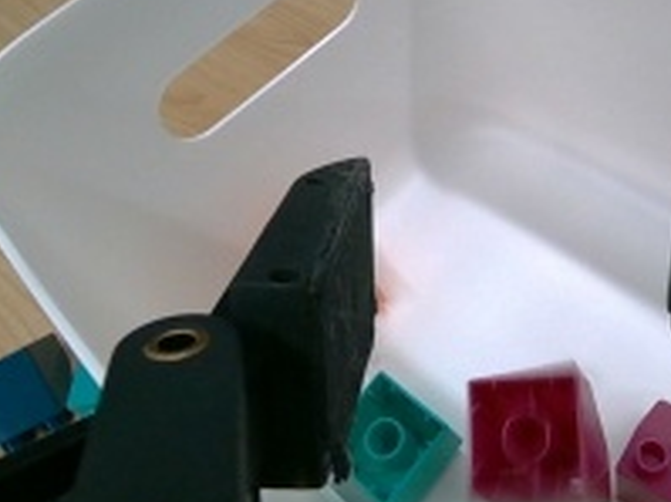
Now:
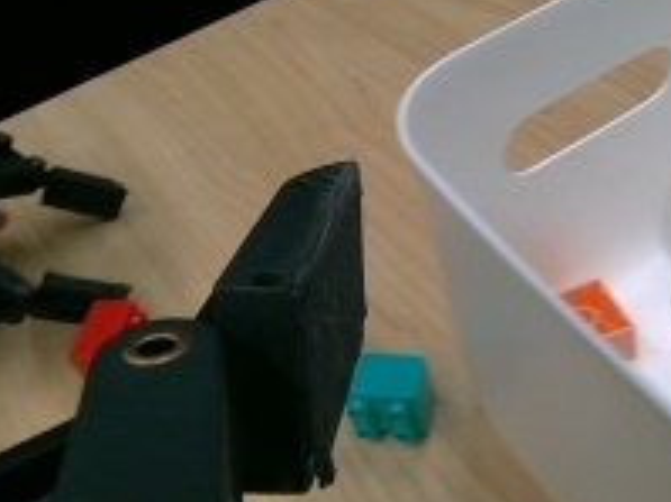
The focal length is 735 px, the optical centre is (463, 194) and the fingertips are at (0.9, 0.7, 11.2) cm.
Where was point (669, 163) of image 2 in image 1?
[398, 86]
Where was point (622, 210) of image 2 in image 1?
[355, 145]
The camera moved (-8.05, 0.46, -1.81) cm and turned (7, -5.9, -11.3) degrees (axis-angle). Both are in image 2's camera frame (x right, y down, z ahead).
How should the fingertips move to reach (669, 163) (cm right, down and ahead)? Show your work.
Match in image 1: (398, 86)
Lens distortion: small
Corrected for the turn = (398, 86) rotated by (-7, 5.9, 11.3) degrees = (487, 173)
Parallax in x = 487 − 669 = -182 px
Pixels from centre = 487 − 463 = 24 px
Depth = (focal length × move right − pixels from centre × move ahead) ÷ parallax = (735 × (-8.05) − 24 × (-1.81)) ÷ (-182) = (-5916.75 − (-43.44)) ÷ (-182) = -5873.31 ÷ (-182) = 32.3 cm
Right of the camera = (x − centre x) × depth ÷ focal length = (669 − 463) × 32.3 ÷ 735 = 9.1 cm
Down from the camera = (y − centre y) × depth ÷ focal length = (163 − 194) × 32.3 ÷ 735 = -1.4 cm
Offset = (right, down, depth) − fingertips = (9.1, -1.4, 32.3) − (0.9, 0.7, 11.2) = (8.2, -2.1, 21.1) cm
If I closed now, would that point be between the fingertips? no
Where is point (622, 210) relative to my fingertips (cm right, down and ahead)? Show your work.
Match in image 1: (355, 145)
Lens distortion: small
Corrected for the turn = (355, 145) rotated by (-7, 5.9, 11.3) degrees = (434, 222)
Parallax in x = 434 − 622 = -188 px
Pixels from centre = 434 − 463 = -29 px
Depth = (focal length × move right − pixels from centre × move ahead) ÷ parallax = (735 × (-8.05) − (-29) × (-1.81)) ÷ (-188) = (-5916.75 − 52.49) ÷ (-188) = -5969.24 ÷ (-188) = 31.8 cm
Right of the camera = (x − centre x) × depth ÷ focal length = (622 − 463) × 31.8 ÷ 735 = 6.9 cm
Down from the camera = (y − centre y) × depth ÷ focal length = (210 − 194) × 31.8 ÷ 735 = 0.7 cm
Offset = (right, down, depth) − fingertips = (6.9, 0.7, 31.8) − (0.9, 0.7, 11.2) = (6.0, 0.0, 20.6) cm
If I closed now, would that point be between the fingertips? no
